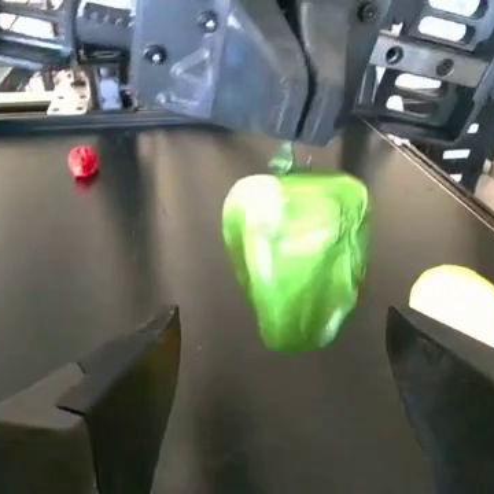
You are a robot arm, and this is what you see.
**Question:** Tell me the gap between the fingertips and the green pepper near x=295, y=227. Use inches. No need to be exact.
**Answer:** Roughly 1 inch.

